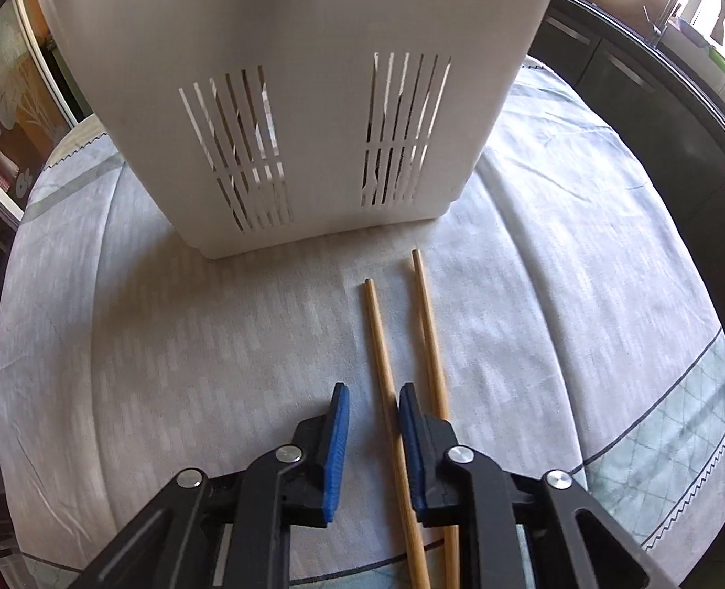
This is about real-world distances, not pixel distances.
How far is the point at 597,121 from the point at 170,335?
403 millimetres

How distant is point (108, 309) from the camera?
13.8 centimetres

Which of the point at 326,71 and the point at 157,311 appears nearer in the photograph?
the point at 326,71

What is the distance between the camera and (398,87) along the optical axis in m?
0.08

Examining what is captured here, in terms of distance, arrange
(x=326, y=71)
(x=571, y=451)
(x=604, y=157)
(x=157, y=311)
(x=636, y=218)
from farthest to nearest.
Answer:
(x=604, y=157) > (x=636, y=218) > (x=157, y=311) > (x=571, y=451) > (x=326, y=71)

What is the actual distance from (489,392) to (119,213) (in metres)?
0.24

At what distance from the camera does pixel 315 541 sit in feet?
0.34

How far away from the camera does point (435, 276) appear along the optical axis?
0.15 metres

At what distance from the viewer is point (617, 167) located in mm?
207

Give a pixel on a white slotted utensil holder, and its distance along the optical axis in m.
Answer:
(292, 103), 0.080 m

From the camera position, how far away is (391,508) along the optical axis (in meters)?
0.11

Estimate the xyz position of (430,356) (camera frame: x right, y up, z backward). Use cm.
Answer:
(2.9, -2.6, -13.3)

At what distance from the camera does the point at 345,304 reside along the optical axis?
0.14 meters

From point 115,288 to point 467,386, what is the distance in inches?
7.52

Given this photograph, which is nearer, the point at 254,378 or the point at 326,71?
the point at 326,71

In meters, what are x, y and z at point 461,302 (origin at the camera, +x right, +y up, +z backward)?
(0.046, -0.003, -0.147)

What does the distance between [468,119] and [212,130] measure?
0.279 ft

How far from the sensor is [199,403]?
0.12m
